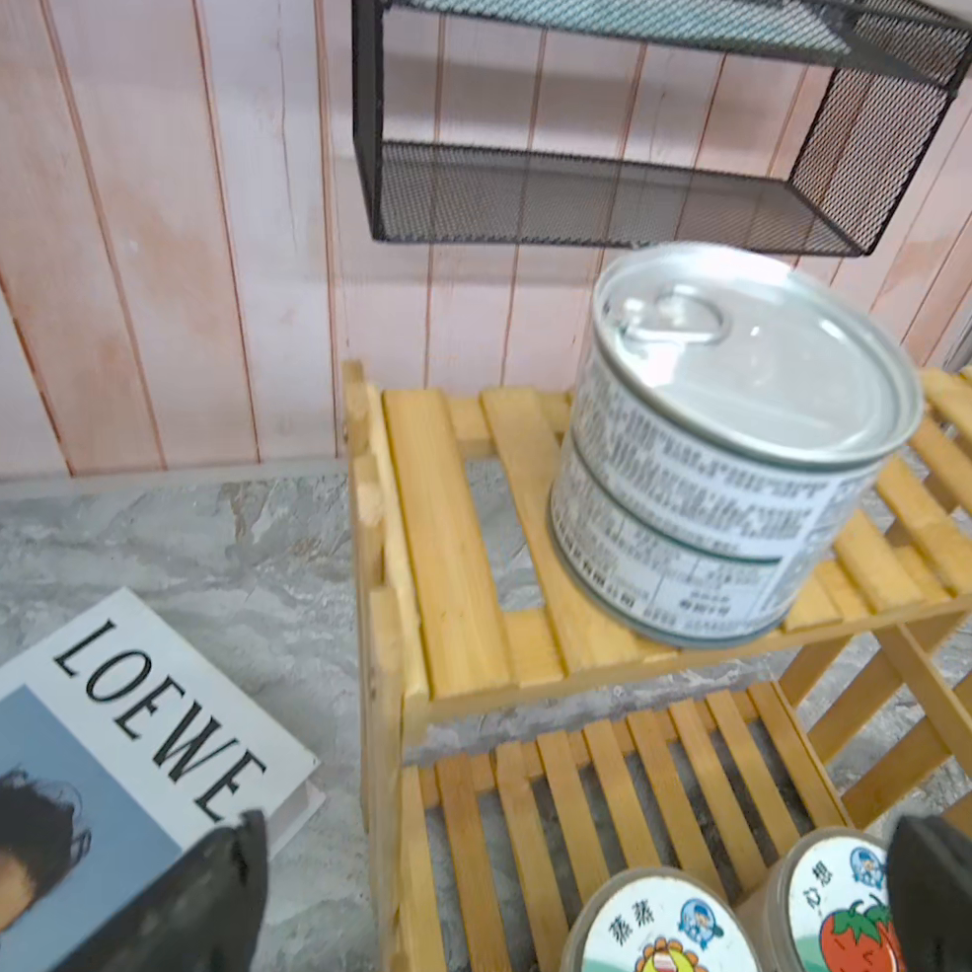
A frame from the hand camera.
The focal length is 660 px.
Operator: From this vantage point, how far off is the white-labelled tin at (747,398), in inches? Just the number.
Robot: 5.1
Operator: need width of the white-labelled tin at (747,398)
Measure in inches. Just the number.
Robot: 2.5
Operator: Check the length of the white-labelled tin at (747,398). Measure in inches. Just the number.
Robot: 3.6
